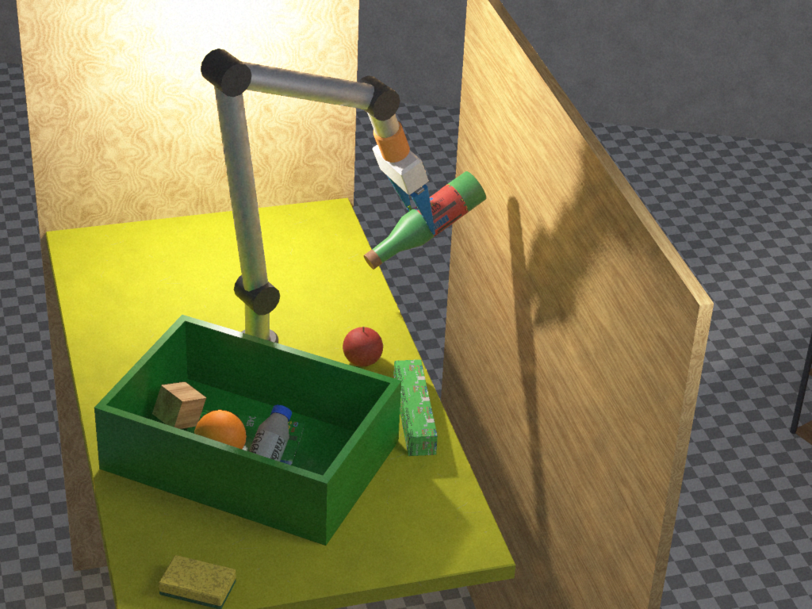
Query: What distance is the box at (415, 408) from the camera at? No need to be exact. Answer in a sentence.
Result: The range from the camera to the box at (415, 408) is 9 ft.
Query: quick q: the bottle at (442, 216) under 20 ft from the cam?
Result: Yes
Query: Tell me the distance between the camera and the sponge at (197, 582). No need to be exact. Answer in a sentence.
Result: The distance from the camera to the sponge at (197, 582) is 8 ft.
